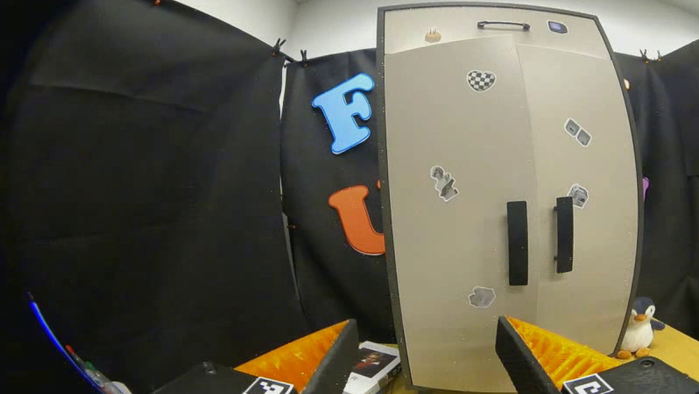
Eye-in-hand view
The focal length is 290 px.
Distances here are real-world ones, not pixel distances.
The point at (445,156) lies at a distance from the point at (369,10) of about 64.7 inches.
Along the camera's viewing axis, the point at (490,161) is 14.5 inches out.
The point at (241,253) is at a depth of 35.1 inches.
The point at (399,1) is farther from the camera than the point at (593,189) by 40.9 inches.
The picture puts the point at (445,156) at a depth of 16.0 inches.
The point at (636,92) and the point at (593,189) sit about 38.1 inches from each other.
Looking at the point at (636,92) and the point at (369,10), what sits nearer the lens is the point at (636,92).
